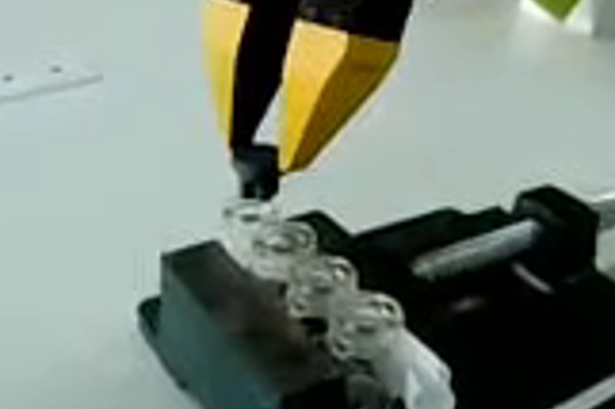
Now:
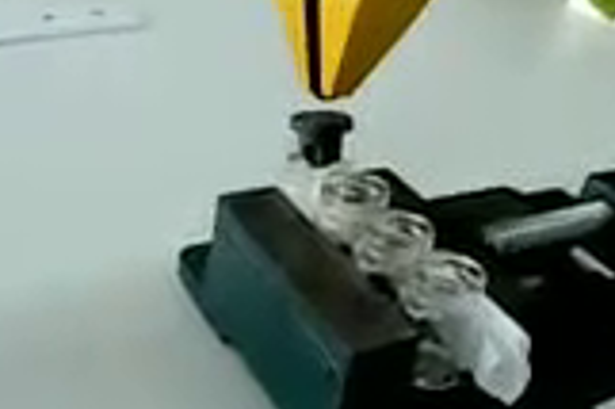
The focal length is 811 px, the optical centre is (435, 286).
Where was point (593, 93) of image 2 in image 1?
[547, 95]
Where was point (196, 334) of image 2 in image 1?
[156, 381]
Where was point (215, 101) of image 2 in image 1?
[169, 148]
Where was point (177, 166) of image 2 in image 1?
[134, 218]
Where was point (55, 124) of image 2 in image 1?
[18, 186]
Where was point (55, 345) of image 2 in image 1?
[27, 405]
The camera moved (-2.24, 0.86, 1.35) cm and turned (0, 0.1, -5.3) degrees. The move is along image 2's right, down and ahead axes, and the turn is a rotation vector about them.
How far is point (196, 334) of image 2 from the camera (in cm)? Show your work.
Same point in image 1: (156, 381)
Lens distortion: too large to triangulate
Estimated depth ≈ 24.9 cm
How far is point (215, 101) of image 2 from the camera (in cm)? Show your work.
Same point in image 1: (169, 148)
Lens distortion: too large to triangulate
Estimated depth ≈ 40.1 cm
